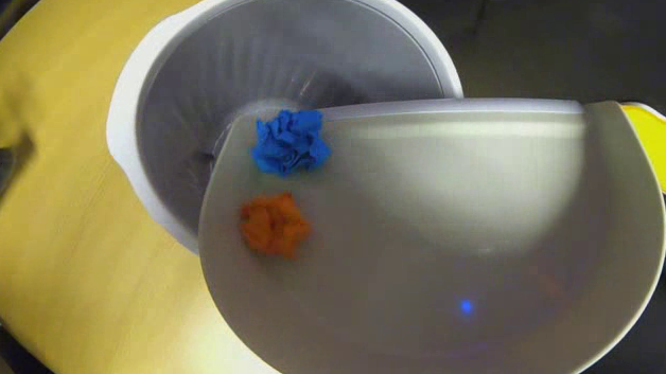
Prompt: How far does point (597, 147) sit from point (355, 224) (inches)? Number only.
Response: 5.4

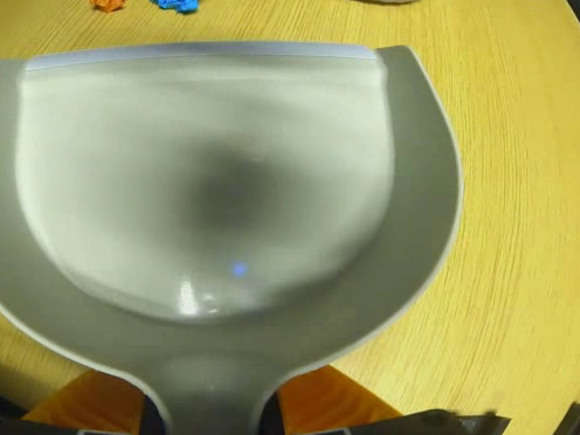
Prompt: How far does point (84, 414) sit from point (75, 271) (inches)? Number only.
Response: 3.1

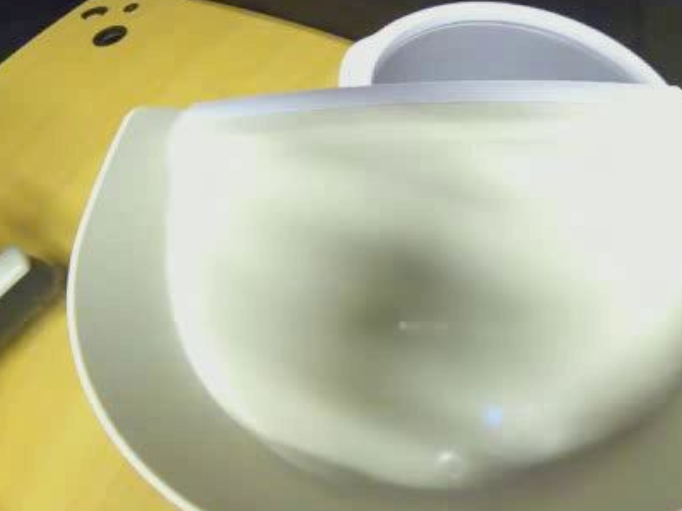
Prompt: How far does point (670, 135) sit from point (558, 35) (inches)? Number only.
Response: 10.1

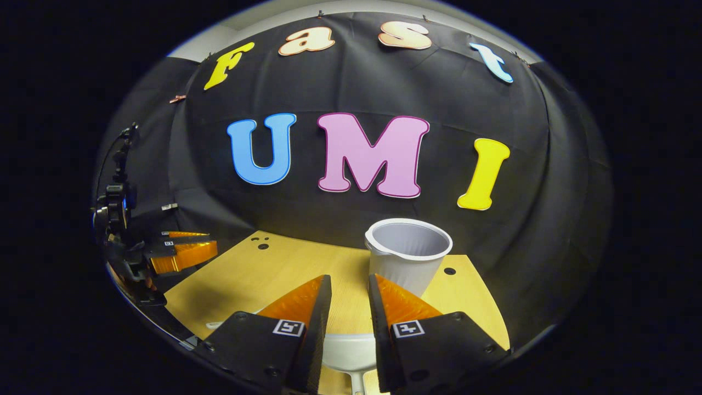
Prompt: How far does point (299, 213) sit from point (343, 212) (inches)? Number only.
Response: 7.4

